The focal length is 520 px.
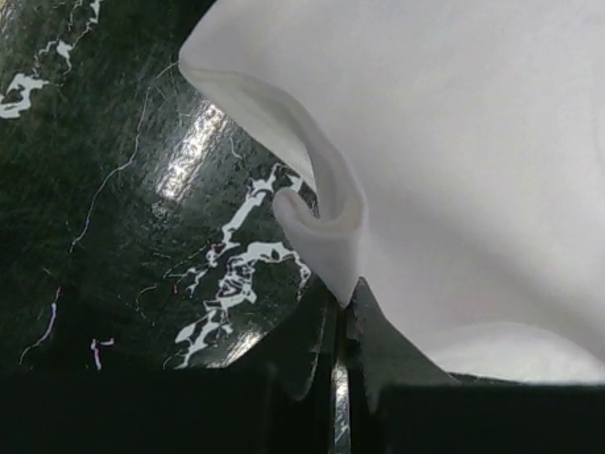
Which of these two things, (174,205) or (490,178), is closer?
(174,205)

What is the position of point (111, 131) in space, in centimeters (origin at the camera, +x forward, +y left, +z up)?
(22.0, 7.9, 4.0)

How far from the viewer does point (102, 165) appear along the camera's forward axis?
8.94 inches

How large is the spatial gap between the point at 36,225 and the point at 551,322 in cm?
35.0

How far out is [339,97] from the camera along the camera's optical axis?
0.769 ft

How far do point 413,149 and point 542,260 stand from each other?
145 millimetres

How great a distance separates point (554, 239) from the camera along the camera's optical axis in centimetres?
32.5

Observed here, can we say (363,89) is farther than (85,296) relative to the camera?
No

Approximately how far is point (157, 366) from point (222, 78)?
0.174m

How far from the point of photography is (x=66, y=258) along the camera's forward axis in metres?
0.250

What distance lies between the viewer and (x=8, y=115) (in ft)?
0.679

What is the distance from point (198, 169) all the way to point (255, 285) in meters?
0.079

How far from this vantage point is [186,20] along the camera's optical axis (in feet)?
0.659

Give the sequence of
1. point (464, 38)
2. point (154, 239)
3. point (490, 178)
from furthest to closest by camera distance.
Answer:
point (490, 178)
point (154, 239)
point (464, 38)

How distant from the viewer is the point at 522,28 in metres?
0.234

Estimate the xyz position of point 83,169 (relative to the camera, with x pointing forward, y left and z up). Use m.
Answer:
(0.226, 0.092, 0.025)

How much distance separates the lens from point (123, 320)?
0.279m

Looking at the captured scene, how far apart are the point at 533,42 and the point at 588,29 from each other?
32 millimetres

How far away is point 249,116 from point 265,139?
0.013 meters

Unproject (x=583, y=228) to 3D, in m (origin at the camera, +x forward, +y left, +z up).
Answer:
(0.326, -0.187, -0.001)

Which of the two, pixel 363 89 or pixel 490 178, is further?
pixel 490 178

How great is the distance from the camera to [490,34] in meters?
0.232

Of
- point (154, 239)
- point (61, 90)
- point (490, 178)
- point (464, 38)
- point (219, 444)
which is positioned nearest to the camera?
point (219, 444)
